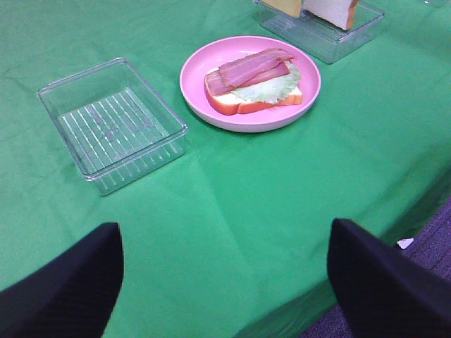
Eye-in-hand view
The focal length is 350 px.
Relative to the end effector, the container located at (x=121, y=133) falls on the left.
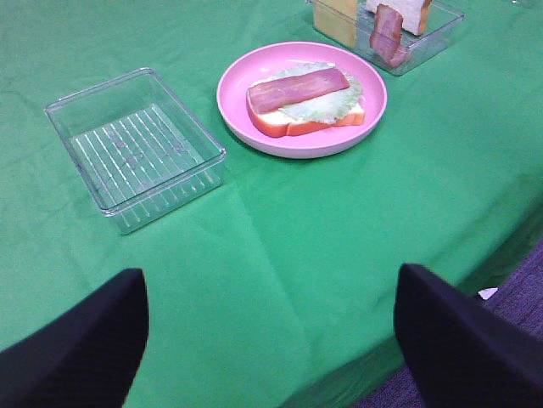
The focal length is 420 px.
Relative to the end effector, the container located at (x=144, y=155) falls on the left.
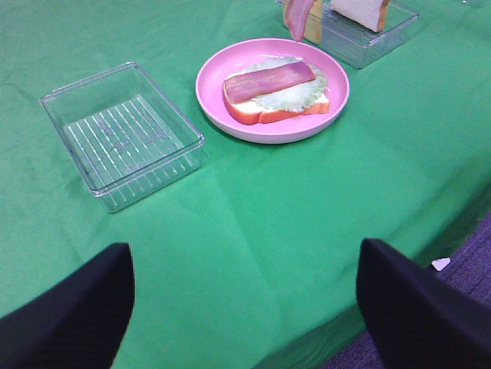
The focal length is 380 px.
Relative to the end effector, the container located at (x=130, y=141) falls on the left.
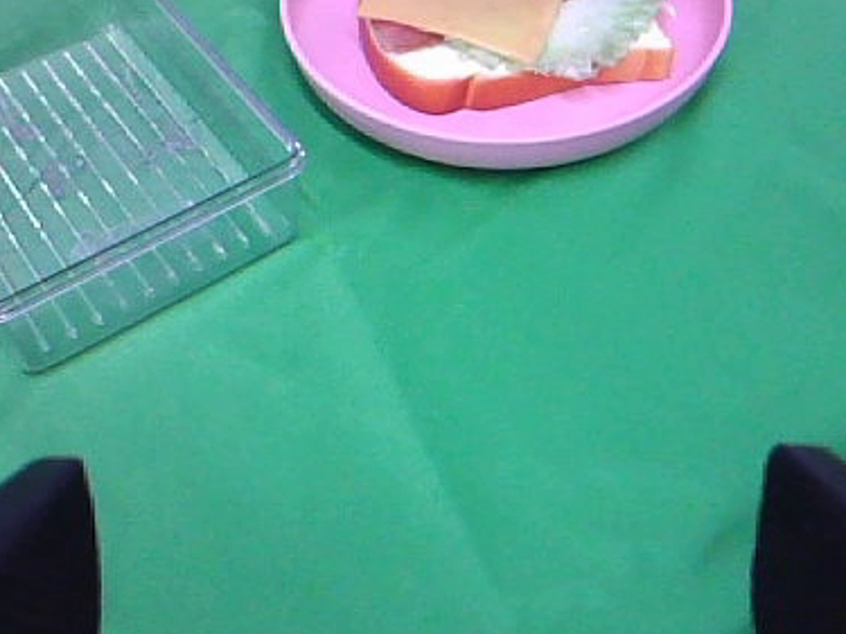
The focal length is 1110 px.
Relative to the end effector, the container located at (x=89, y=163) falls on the left.
